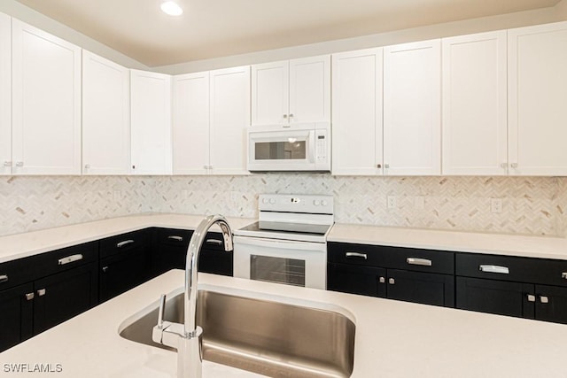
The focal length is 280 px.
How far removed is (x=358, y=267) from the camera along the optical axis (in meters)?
2.03

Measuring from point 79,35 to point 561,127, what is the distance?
12.5 ft

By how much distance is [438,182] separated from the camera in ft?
7.91

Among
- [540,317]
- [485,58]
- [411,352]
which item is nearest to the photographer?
[411,352]

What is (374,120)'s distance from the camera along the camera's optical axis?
225 cm

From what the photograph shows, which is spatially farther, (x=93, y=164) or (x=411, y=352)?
(x=93, y=164)

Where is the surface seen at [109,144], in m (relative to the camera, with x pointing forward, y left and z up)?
(2.50, 1.53, 0.39)

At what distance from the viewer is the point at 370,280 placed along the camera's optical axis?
2.00 m

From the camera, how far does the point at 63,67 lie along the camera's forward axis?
82.7 inches

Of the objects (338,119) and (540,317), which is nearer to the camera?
(540,317)

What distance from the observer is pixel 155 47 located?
2781 mm

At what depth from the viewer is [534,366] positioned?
2.20ft

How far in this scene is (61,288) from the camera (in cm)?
187

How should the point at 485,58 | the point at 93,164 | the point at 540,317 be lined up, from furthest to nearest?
the point at 93,164
the point at 485,58
the point at 540,317

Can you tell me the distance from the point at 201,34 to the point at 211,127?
811 millimetres

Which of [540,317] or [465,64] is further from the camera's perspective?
[465,64]

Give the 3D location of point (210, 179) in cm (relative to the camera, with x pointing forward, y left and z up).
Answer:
(313, 80, 11)

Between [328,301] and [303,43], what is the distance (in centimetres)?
246

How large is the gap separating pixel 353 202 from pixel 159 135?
6.58 feet

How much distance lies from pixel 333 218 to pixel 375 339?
1865mm

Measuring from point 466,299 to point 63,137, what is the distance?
301 centimetres

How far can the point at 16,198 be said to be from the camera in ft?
6.97

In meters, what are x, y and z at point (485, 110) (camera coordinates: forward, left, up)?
(2.01, -1.42, 0.56)
